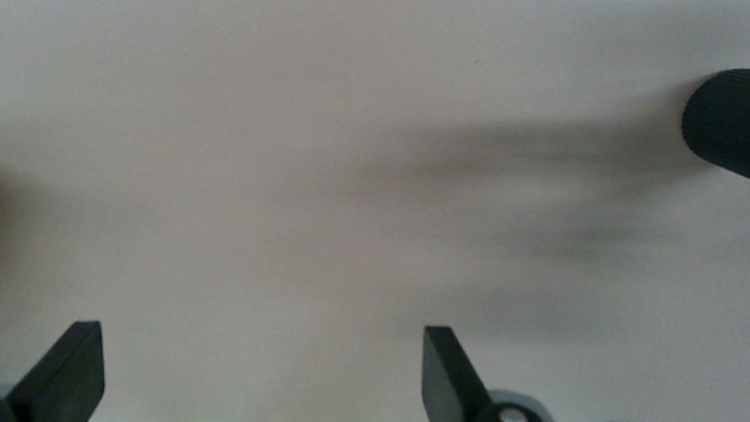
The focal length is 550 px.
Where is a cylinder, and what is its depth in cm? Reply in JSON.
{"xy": [721, 123], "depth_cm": 49.5}
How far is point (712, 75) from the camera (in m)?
0.54
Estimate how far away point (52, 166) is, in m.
0.58
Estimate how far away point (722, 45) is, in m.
0.53
